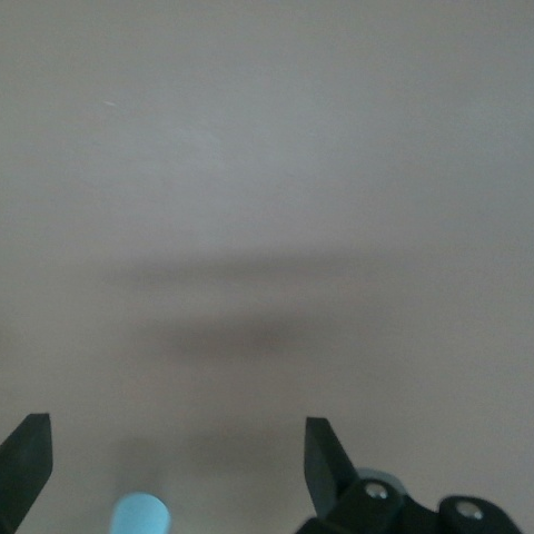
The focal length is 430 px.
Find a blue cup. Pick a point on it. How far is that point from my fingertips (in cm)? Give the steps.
Where the fingertips would meet: at (182, 425), depth ≈ 16.4 cm
Blue cup: at (139, 515), depth ≈ 54.0 cm
Ahead = object depth - fingertip depth = 54.0 - 16.4 = 37.6 cm
Right of the fingertips ≈ -7.9 cm
Down from the fingertips ≈ 25.3 cm
Total distance = √(ahead² + right² + down²) = √(37.6² + (-7.9)² + 25.3²) = 46.0 cm
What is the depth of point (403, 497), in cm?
10.4
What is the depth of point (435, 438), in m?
0.555
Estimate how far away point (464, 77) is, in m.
0.485
